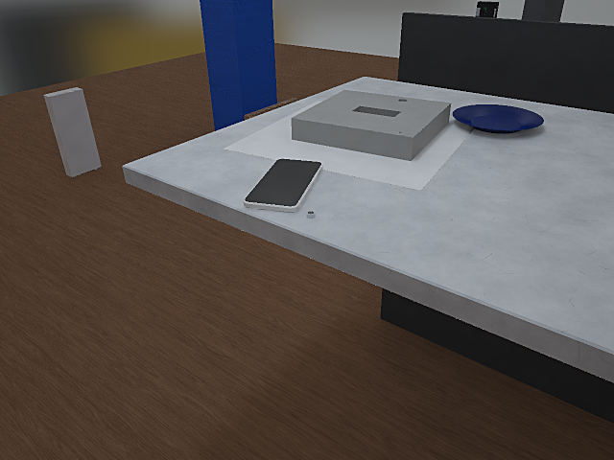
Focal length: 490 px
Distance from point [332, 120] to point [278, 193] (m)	0.211
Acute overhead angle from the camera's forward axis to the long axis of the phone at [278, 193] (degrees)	16
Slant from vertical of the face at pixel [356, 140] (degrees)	0
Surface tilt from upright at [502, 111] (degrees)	71
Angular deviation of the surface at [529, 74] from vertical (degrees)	0
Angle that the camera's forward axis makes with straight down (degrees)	60
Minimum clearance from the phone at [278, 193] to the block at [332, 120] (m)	0.077
